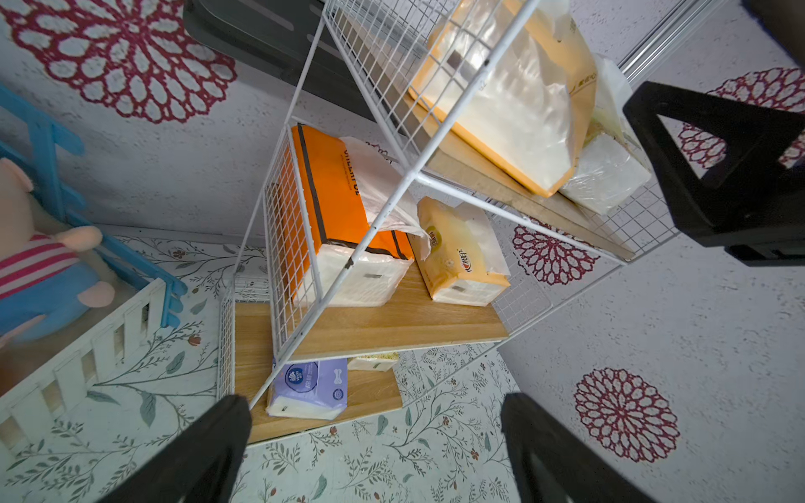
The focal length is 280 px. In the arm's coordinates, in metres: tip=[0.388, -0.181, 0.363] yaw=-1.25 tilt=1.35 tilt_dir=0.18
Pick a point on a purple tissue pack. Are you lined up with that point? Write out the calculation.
Purple tissue pack: at (308, 388)
Going straight down, the gripper lands: below the image
Gap right in the image ≈ 0.063 m
Gap up in the image ≈ 0.126 m
Image right, in the arm's axes = (cos(yaw), sin(yaw)) = (cos(-1.25), sin(-1.25)) = (0.315, -0.949)
Image up, in the arm's axes = (-sin(yaw), cos(yaw)) = (0.949, 0.315)
Move = gap right · image right + gap up · image up = 0.063 · (0.315, -0.949) + 0.126 · (0.949, 0.315) = (0.139, -0.020) m
New position = tip + move = (0.388, -0.181) + (0.139, -0.020) = (0.527, -0.201) m
Length of the move = √(0.139² + (-0.020)²) = 0.140 m
Lined up (within 0.02 m)? 0.140 ≥ 0.02, so no
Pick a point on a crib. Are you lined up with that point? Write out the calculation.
Crib: at (68, 371)
Going straight down, the gripper lands: below the image
Gap right in the image ≈ -0.169 m
Gap up in the image ≈ 0.086 m
Image right, in the arm's axes = (cos(yaw), sin(yaw)) = (cos(-1.25), sin(-1.25)) = (0.315, -0.949)
Image up, in the arm's axes = (-sin(yaw), cos(yaw)) = (0.949, 0.315)
Move = gap right · image right + gap up · image up = -0.169 · (0.315, -0.949) + 0.086 · (0.949, 0.315) = (0.028, 0.187) m
New position = tip + move = (0.388, -0.181) + (0.028, 0.187) = (0.416, 0.006) m
Length of the move = √(0.028² + 0.187²) = 0.189 m
Lined up (within 0.02 m)? 0.189 ≥ 0.02, so no
